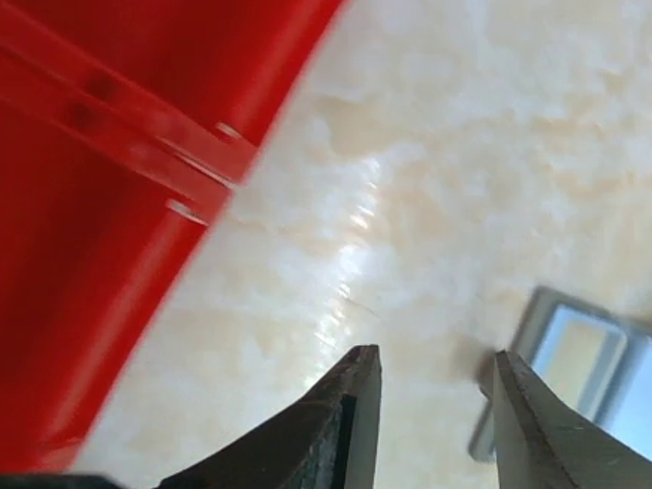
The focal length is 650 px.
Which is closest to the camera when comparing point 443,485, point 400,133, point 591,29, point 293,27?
point 293,27

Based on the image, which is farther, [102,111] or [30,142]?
[30,142]

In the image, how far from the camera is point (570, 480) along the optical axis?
0.229ft

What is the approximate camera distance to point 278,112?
23.7 centimetres

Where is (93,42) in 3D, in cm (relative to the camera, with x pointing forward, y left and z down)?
(24.4, 7.9, -7.0)

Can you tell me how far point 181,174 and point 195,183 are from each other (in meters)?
0.01

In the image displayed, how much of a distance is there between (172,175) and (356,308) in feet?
0.42

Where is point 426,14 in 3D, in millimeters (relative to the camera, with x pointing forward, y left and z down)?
(284, -45, -100)

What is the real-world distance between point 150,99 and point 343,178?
122 mm

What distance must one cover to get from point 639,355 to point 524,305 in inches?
3.47

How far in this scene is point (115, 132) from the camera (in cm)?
18.0

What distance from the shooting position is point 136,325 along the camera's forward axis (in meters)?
0.24

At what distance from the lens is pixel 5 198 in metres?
0.25

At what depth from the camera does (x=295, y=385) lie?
0.30 meters

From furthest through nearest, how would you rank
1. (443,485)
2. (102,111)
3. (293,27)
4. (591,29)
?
1. (443,485)
2. (591,29)
3. (293,27)
4. (102,111)

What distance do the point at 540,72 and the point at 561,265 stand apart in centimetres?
10.4

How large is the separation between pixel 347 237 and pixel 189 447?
0.12 m

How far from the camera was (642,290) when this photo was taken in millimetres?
369

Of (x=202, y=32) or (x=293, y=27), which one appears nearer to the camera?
(x=293, y=27)

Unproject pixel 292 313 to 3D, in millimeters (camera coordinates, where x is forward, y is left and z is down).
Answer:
(295, 14, 31)

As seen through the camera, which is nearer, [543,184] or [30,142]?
[30,142]

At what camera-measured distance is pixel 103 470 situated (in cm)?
28.3

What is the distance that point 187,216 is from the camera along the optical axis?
0.754 feet
